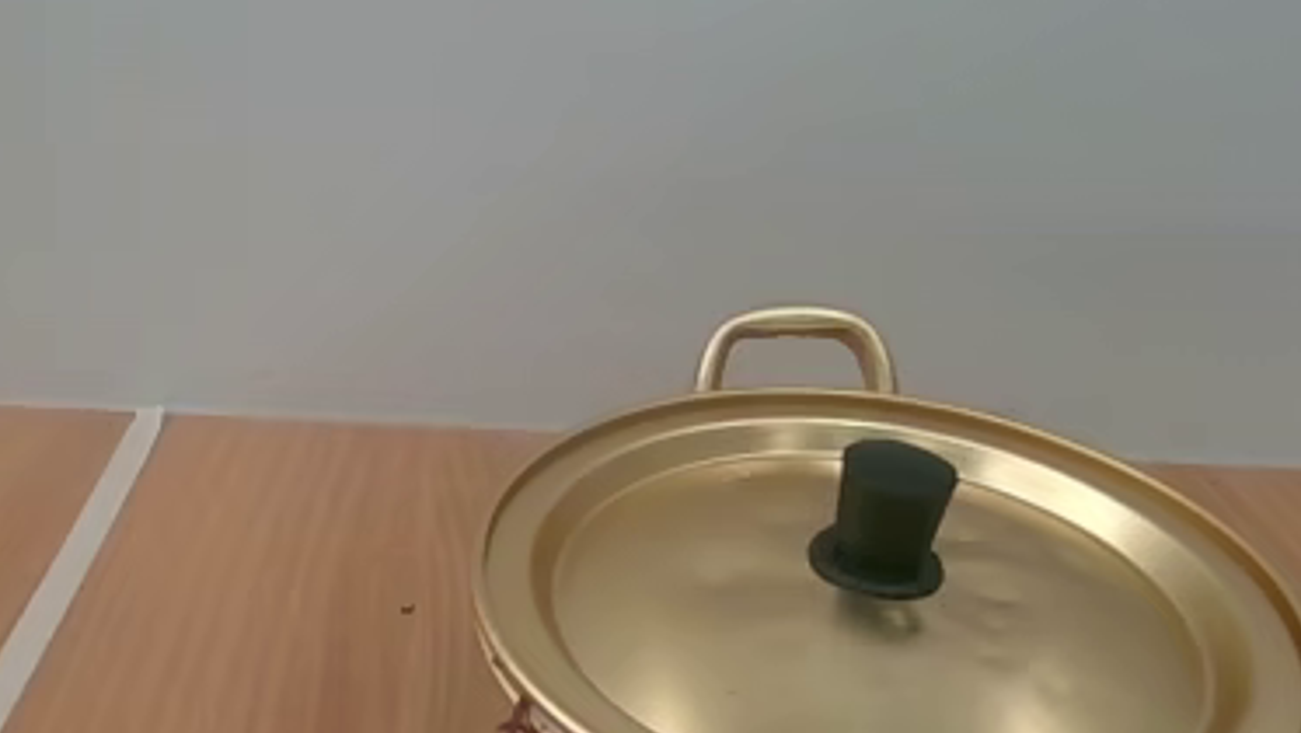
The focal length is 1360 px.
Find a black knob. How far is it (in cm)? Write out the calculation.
Position in the image: (877, 553)
Edge pixels: (869, 591), (905, 445)
Apparent size = sqrt((905 - 869)**2 + (591 - 445)**2) = 150 px
Physical size ~ 3.1 cm
Distance = focal length * physical size / apparent size = 1360 * 3.1 / 150 = 28.1 cm
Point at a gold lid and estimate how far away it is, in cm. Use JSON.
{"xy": [1103, 671], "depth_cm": 25.8}
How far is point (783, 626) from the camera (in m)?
0.27
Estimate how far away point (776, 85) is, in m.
0.42
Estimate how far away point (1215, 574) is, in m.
0.29
